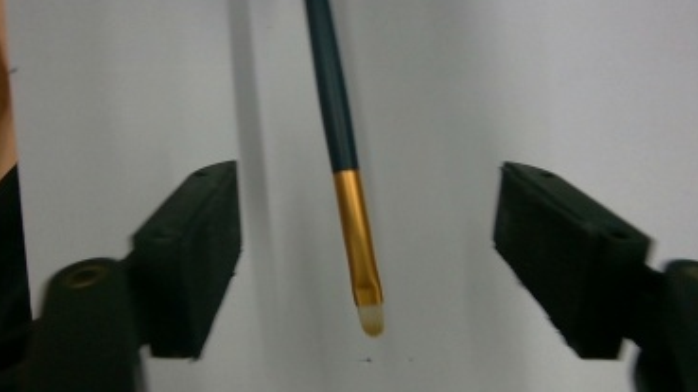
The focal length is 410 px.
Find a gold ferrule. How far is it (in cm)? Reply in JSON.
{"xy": [366, 288], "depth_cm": 10.6}
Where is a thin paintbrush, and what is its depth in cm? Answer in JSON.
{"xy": [350, 216], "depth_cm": 10.6}
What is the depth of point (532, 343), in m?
0.175
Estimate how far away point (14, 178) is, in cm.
18.3
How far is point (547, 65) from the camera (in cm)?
17.4
